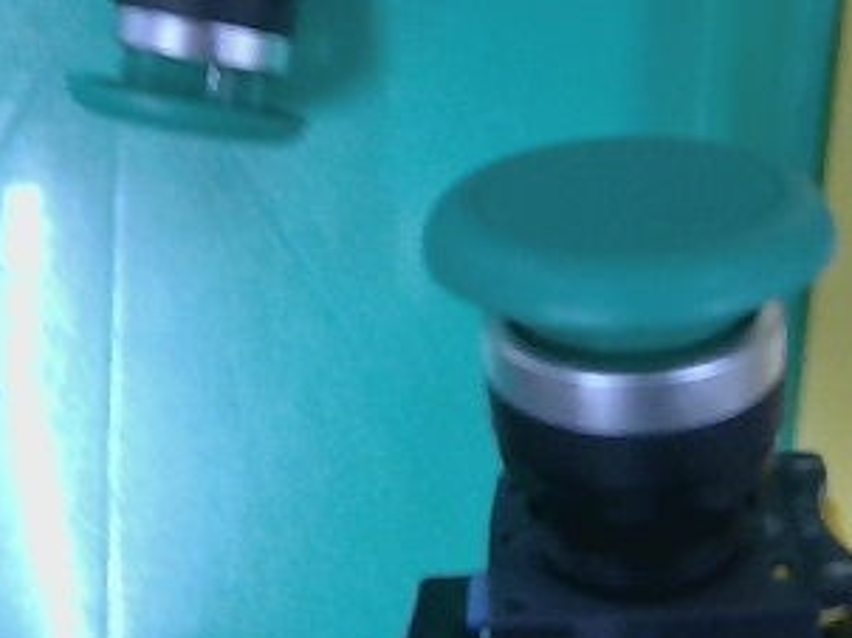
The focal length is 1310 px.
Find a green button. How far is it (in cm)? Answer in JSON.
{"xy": [613, 244], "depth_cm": 12.8}
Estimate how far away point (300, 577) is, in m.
0.250
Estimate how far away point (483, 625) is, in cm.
13.4
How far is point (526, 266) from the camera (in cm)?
12.6
